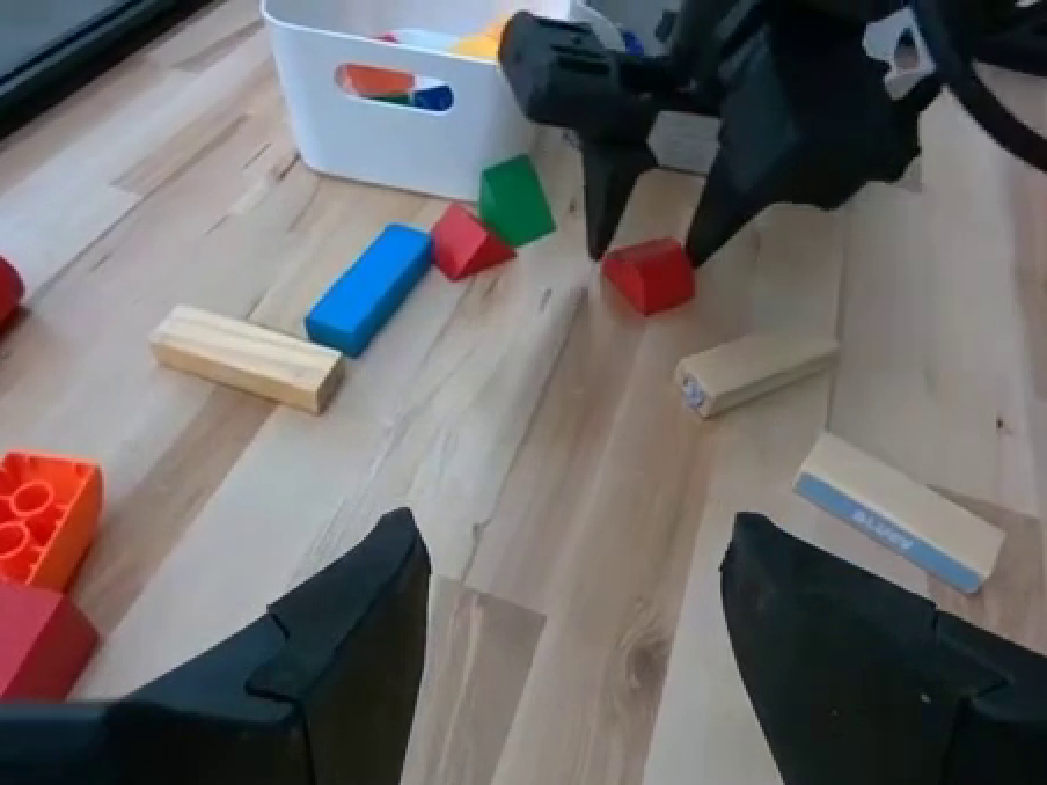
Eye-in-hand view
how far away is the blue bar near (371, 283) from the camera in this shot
0.337 meters.
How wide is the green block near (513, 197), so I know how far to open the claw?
0.036 meters.
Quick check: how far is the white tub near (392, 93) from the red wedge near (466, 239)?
0.090 meters.
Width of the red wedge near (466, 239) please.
0.033 meters.
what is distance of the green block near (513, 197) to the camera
0.380 meters.
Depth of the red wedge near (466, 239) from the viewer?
0.361 meters.
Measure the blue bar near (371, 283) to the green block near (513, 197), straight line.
0.093 meters.
